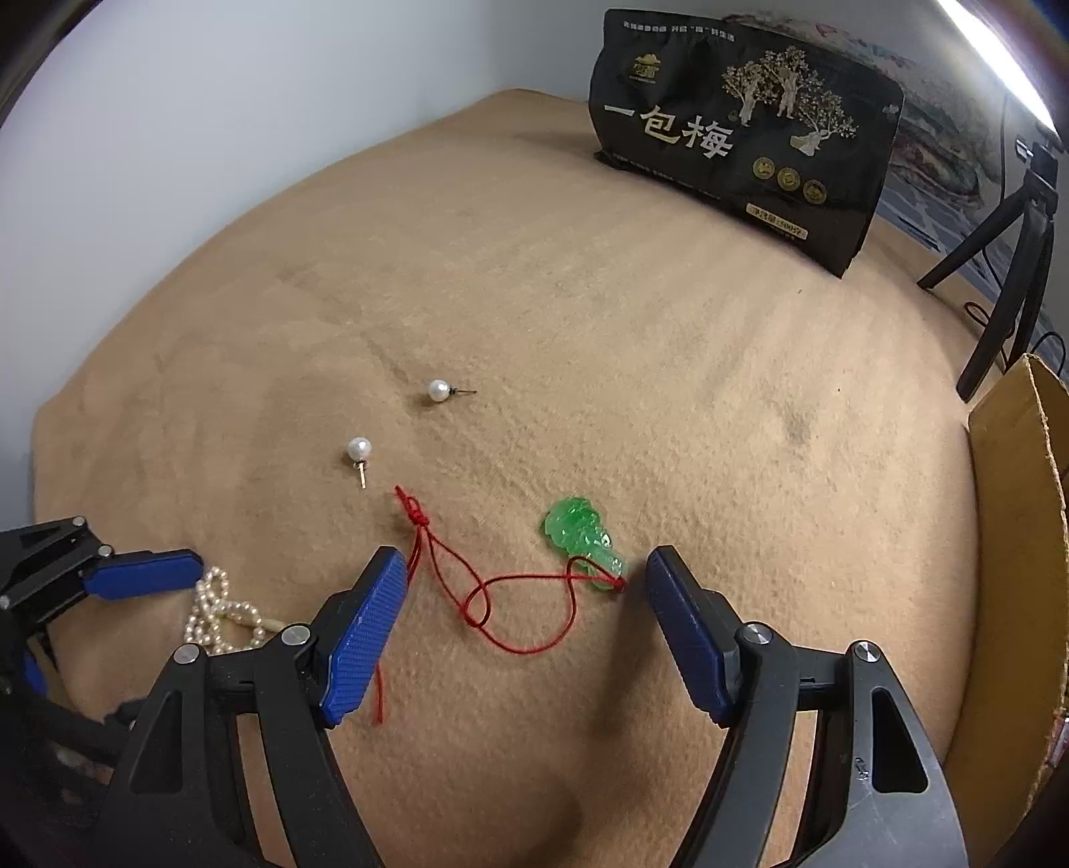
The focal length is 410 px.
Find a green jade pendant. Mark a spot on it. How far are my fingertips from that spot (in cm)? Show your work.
Where the fingertips would meet: pixel (529, 557), depth: about 12.9 cm
Green jade pendant: pixel (573, 523), depth: about 12.7 cm
Ahead = object depth - fingertip depth = 12.7 - 12.9 = -0.2 cm
Right of the fingertips: about 1.4 cm
Down from the fingertips: about -1.2 cm
Total distance = sqrt(ahead^2 + right^2 + down^2) = sqrt((-0.2)^2 + 1.4^2 + (-1.2)^2) = 1.9 cm
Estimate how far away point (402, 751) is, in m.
0.091
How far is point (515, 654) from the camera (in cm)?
10.6
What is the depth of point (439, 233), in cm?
22.7
